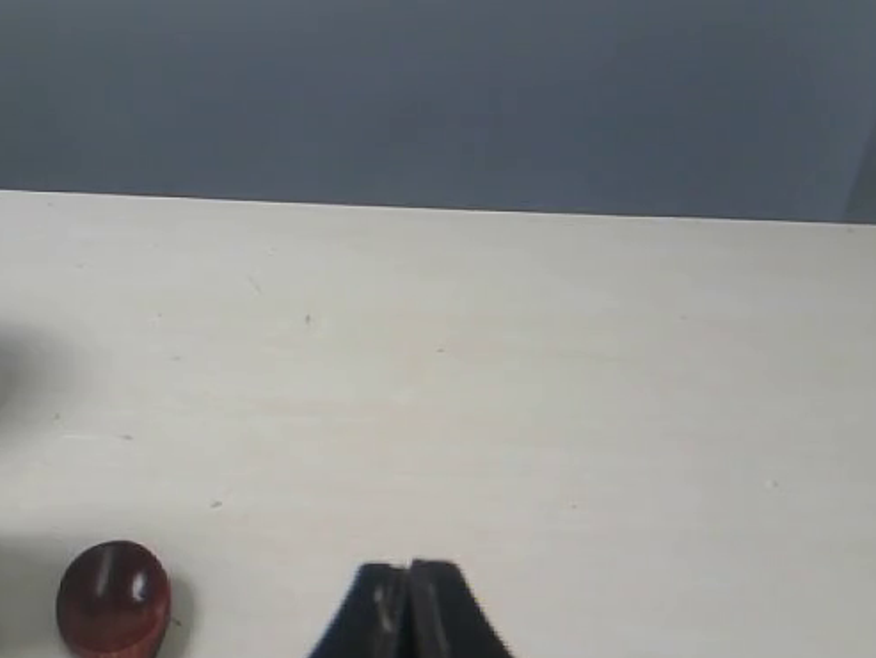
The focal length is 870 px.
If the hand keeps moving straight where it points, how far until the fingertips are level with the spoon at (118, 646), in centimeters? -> around 16.4 centimeters
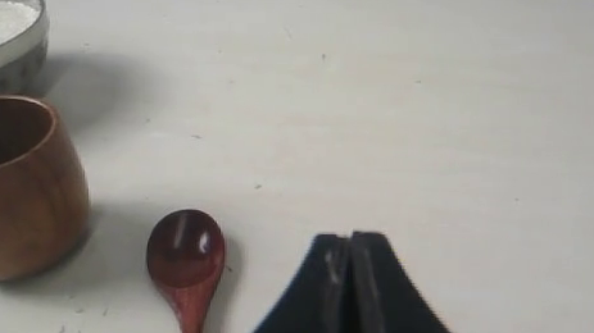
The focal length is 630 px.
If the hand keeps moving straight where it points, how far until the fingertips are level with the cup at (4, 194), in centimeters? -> around 16.5 centimeters
